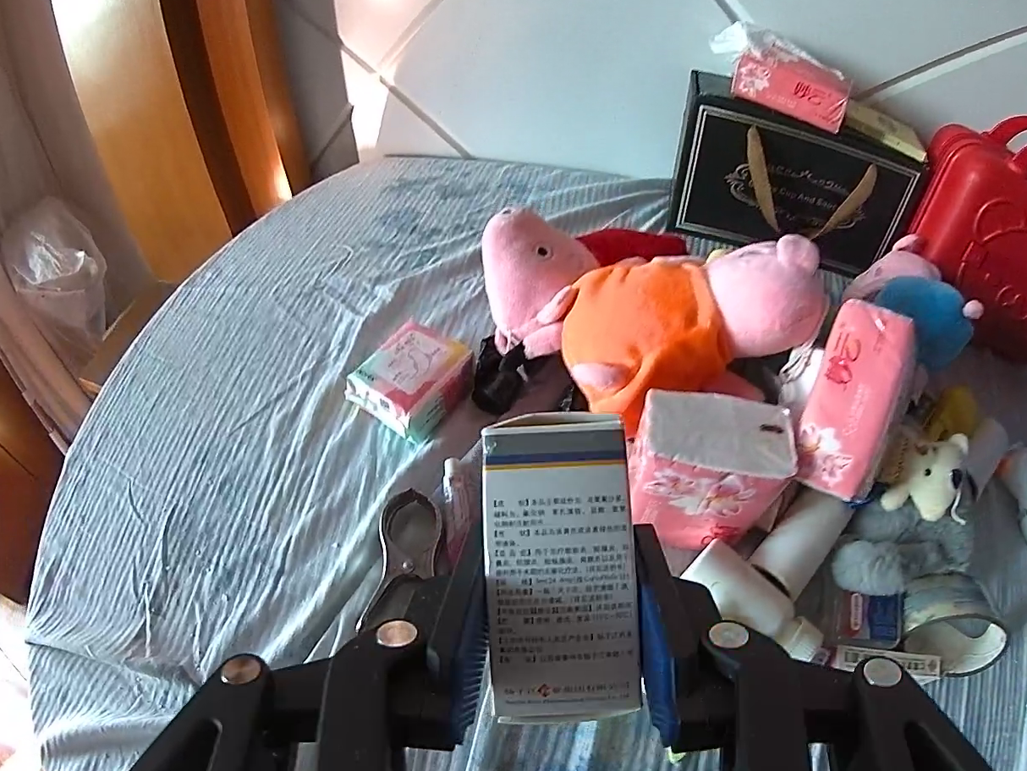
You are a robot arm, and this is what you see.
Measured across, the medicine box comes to 0.030 m.
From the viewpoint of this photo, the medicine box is 0.099 m away.
